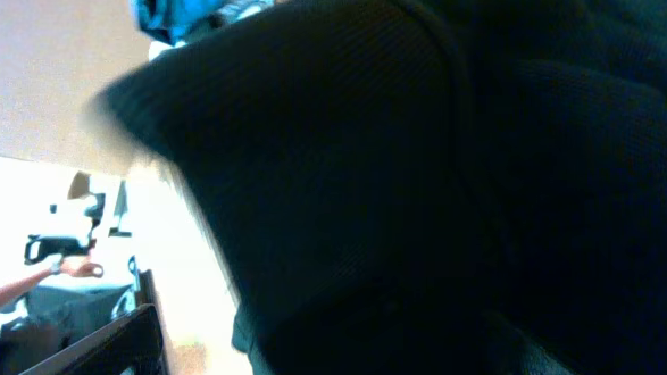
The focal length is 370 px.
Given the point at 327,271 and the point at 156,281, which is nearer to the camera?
the point at 327,271

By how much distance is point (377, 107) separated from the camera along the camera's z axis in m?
0.076

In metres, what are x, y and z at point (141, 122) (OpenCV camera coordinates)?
(-0.032, -0.011, 0.060)

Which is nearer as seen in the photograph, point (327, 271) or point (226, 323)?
point (327, 271)

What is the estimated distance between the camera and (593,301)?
3.76 inches

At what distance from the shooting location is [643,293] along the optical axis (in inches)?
3.62

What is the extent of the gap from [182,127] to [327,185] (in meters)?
0.030

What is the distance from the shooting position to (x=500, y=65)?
0.316ft

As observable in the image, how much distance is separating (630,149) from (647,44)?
1.26 inches

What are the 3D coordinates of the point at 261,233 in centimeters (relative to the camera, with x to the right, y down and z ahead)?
(-1.4, 0.9, 7.2)

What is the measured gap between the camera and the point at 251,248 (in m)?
0.072

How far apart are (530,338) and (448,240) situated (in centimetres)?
2.6

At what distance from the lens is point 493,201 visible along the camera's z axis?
0.094m

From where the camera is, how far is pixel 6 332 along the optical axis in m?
0.342

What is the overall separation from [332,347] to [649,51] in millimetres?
112

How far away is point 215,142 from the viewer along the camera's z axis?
65 millimetres

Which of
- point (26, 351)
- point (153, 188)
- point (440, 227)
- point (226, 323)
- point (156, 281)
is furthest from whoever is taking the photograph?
point (153, 188)

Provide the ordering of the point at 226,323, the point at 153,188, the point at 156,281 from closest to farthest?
the point at 226,323
the point at 156,281
the point at 153,188

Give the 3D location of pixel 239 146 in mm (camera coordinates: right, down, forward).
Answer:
(-17, -8, 67)

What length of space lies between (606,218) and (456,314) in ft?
0.147

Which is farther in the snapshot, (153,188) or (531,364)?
(153,188)

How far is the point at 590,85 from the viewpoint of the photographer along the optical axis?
0.303 ft

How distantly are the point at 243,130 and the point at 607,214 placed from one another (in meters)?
0.091
